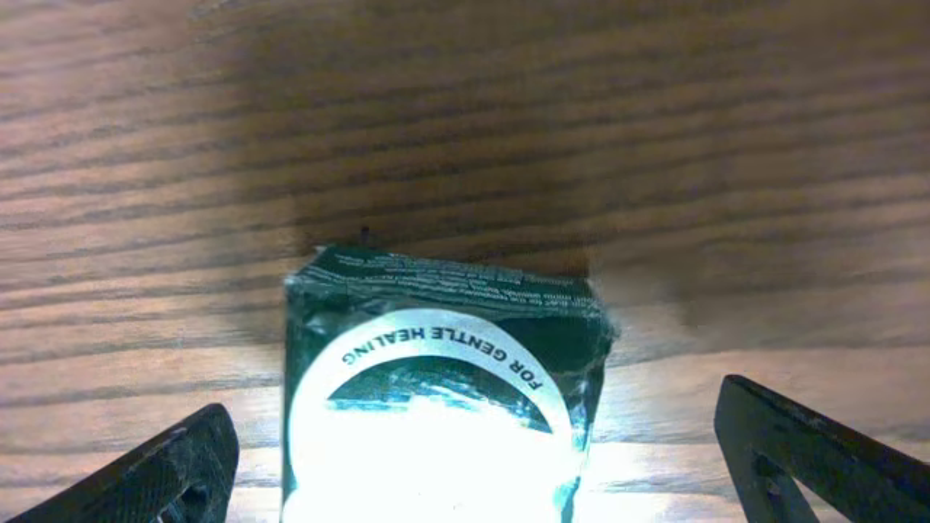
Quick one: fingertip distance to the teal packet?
2.0 centimeters.

